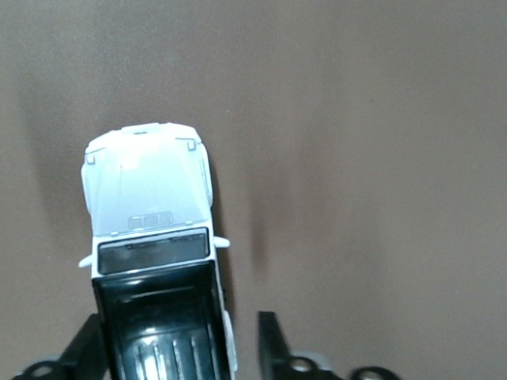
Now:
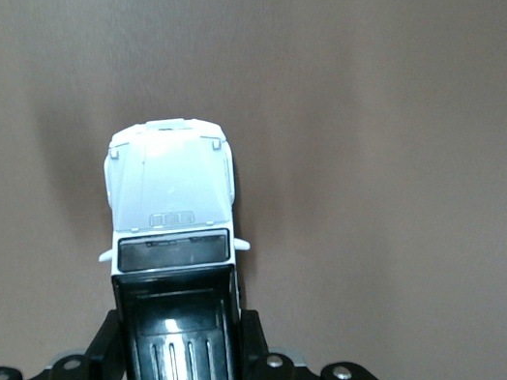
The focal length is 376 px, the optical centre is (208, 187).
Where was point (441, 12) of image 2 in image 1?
[425, 352]
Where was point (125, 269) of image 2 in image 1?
moved
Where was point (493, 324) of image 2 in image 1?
out of view
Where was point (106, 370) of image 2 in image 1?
on the gripper
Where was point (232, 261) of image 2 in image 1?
moved
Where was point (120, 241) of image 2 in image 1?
moved
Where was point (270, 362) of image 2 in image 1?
on the gripper
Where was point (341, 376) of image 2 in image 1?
on the gripper
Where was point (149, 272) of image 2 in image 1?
moved
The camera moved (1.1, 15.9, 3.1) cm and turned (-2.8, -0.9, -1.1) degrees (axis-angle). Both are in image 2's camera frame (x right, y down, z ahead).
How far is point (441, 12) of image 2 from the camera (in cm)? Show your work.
Same point in image 1: (425, 352)
Lens distortion: small
With the camera's turn undone = (425, 352) rotated by (2.8, 0.9, 1.1) degrees = (425, 336)
Disparity in y = 336 - 12 = 324 px
Pixels from centre = 336 - 187 = 149 px
Depth = (focal length * move down - pixels from centre * move ahead) / disparity = (376 * 15.9 - 149 * 3.1) / 324 = (5978.4 - 461.9) / 324 = 5516.5 / 324 = 17.0 cm
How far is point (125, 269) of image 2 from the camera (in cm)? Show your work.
Same point in image 1: it moved, so can't triangulate
Depth by eye: about 13.8 cm
